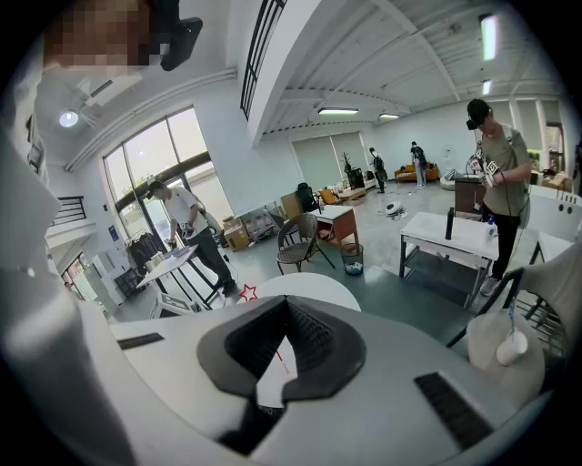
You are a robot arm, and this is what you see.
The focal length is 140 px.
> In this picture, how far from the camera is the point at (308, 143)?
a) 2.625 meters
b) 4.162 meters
b
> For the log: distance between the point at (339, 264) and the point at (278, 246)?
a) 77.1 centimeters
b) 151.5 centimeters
a
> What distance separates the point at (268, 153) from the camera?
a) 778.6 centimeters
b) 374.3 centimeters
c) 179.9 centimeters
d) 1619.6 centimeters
b
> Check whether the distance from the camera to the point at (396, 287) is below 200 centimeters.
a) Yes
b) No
a
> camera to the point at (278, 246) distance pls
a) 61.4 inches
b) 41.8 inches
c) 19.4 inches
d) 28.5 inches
a
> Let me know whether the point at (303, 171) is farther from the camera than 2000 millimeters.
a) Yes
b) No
a
